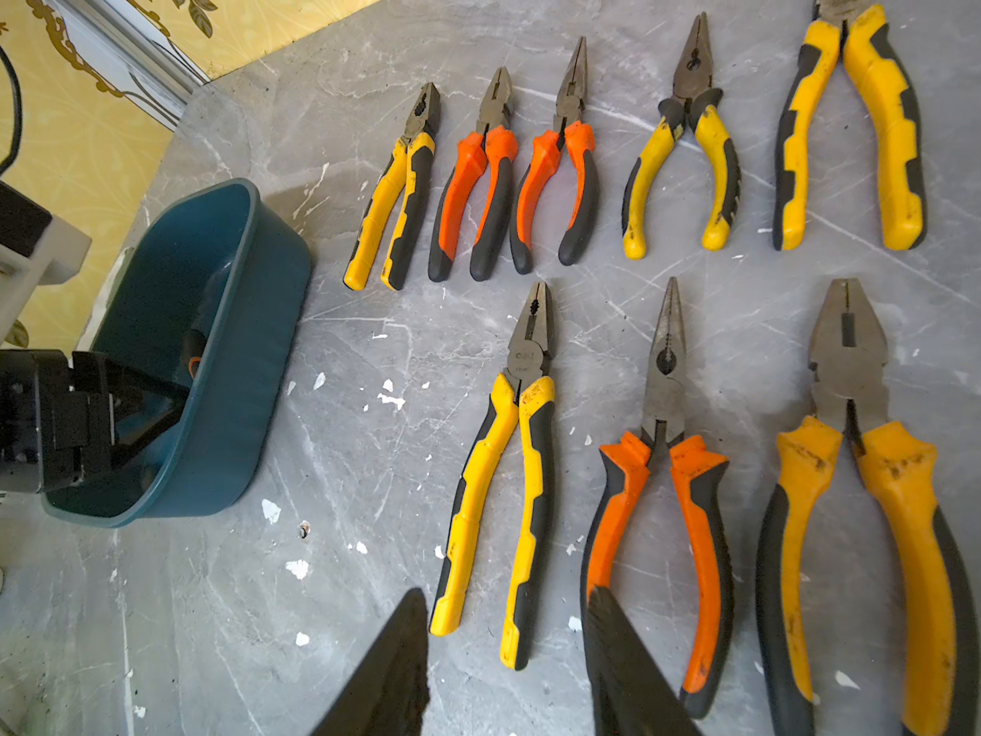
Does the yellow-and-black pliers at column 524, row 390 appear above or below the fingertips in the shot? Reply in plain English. The yellow-and-black pliers at column 524, row 390 appears above the fingertips in the shot.
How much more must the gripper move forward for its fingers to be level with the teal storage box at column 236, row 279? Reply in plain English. Still 212 millimetres.
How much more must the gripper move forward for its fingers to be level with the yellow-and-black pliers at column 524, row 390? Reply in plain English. Still 131 millimetres.
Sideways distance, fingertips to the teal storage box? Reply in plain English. About 178 millimetres left.
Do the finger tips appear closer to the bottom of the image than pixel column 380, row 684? No.
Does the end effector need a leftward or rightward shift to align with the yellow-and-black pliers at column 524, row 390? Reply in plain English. Hmm, right.
